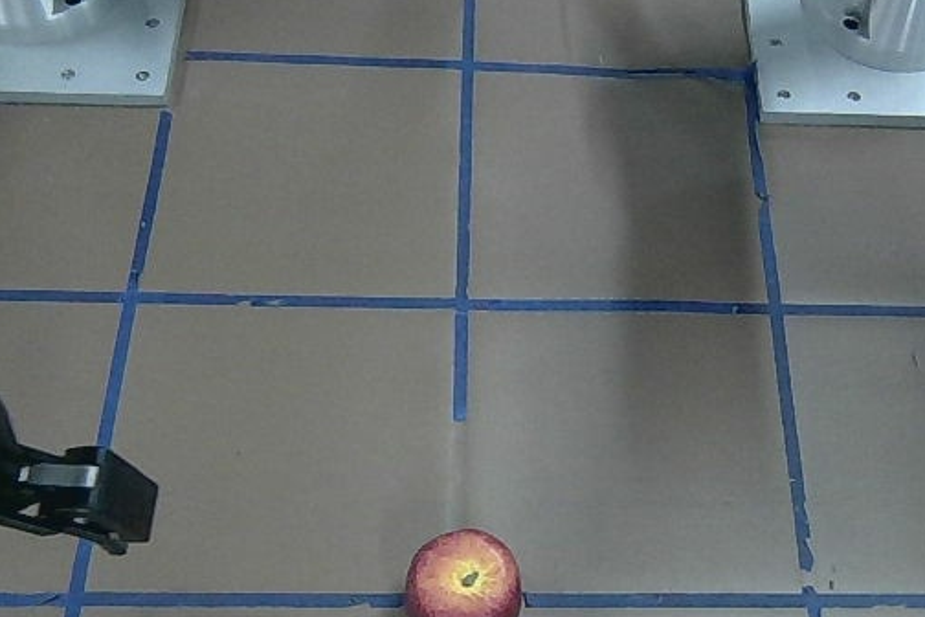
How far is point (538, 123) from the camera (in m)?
1.065
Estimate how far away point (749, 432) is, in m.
0.931
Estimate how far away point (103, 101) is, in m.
1.047
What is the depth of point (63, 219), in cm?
99.2
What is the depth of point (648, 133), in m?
1.064
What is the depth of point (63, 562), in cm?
85.5
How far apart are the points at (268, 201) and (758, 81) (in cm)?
42.1
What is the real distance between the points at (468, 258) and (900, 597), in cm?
40.7
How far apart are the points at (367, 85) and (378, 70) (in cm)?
1.9
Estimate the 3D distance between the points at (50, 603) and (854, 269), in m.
0.634
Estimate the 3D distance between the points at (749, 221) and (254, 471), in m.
0.436
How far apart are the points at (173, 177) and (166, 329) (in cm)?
15.0
